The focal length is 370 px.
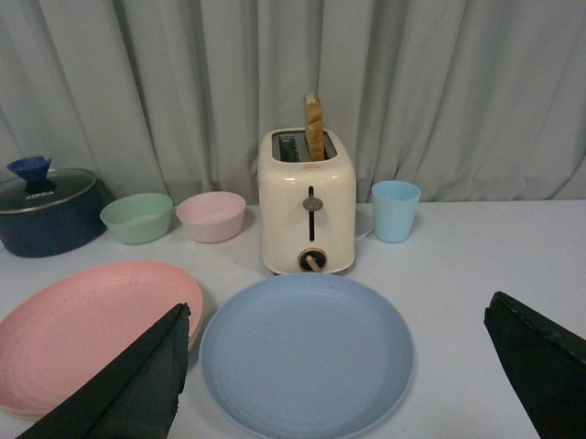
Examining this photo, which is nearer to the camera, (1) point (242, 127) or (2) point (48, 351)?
(2) point (48, 351)

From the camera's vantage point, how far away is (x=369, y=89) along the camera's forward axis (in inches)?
23.29

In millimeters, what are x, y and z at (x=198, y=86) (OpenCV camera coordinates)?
(-155, -224, 590)

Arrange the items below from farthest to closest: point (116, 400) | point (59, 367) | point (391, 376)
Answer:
point (59, 367) → point (391, 376) → point (116, 400)

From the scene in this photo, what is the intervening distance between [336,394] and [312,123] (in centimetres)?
33.4

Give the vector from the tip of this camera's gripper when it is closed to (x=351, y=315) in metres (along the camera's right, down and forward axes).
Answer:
(0.063, 0.090, 0.350)

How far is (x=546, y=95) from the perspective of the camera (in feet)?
1.93

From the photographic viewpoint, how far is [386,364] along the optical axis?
0.39 meters

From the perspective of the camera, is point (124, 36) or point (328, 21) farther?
point (124, 36)

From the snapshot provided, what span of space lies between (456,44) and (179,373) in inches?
24.38

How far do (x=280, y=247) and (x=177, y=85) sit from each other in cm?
31.5

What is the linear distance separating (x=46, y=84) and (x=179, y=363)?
2.208 ft

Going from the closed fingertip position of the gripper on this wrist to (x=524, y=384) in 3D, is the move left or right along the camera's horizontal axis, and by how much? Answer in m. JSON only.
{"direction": "right", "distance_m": 0.045}

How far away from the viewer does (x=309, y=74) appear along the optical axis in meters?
0.58

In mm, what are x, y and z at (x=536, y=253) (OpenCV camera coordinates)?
(378, 47, 563)

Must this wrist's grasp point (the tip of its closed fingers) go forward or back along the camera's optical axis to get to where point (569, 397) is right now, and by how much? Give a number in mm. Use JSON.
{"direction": "back", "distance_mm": 29}

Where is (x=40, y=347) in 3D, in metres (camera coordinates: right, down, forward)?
(-0.293, 0.143, 0.418)

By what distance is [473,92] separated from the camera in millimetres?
595

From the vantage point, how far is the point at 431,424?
0.34 m

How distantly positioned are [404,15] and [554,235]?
43.3cm

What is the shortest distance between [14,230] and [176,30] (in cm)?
39.1

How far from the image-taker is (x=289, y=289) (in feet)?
1.58

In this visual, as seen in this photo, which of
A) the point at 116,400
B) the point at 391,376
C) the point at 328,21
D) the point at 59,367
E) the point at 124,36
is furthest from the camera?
the point at 124,36

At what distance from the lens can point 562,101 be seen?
0.60 m

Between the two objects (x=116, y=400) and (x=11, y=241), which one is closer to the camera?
(x=116, y=400)

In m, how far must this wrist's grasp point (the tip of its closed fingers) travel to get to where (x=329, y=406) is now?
0.29

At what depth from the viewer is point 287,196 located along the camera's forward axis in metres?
0.45
